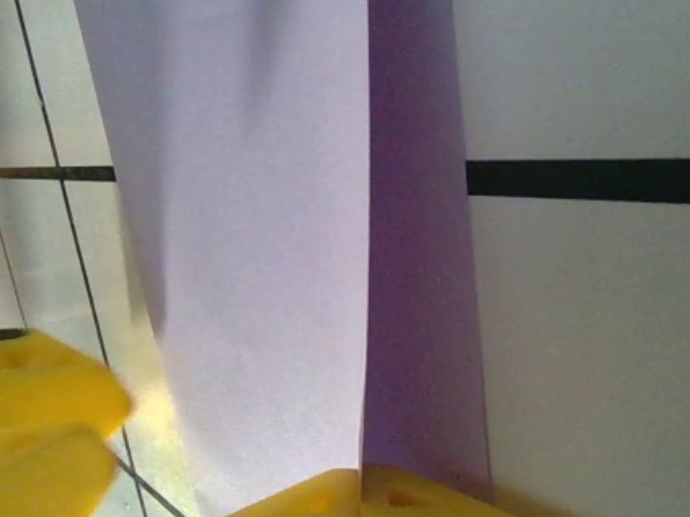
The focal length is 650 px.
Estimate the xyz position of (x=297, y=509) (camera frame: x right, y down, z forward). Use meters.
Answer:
(-0.006, 0.030, 0.077)

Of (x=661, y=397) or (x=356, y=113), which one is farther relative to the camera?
(x=356, y=113)

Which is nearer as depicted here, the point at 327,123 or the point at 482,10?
the point at 482,10

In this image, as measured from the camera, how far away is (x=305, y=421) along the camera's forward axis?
11.6cm

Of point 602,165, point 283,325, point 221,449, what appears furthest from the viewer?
point 221,449

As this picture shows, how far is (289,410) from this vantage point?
0.391 ft

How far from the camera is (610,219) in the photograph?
0.062 meters

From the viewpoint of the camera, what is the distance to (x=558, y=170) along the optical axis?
65mm

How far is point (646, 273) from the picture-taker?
0.198 feet

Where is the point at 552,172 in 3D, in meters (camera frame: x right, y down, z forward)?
(0.021, -0.009, 0.065)

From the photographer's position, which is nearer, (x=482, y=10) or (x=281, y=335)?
(x=482, y=10)

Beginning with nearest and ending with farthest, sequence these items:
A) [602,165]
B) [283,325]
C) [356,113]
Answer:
1. [602,165]
2. [356,113]
3. [283,325]

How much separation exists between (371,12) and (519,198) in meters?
0.029

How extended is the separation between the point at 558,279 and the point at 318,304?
0.144 feet

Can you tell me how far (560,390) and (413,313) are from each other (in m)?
0.022

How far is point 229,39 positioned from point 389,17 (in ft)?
0.113

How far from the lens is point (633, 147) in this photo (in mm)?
58

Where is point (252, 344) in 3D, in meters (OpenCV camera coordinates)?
(-0.018, 0.016, 0.123)

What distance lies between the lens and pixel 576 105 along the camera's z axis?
2.41 inches

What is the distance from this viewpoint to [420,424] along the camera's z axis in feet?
0.301

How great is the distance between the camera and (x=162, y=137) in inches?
5.02
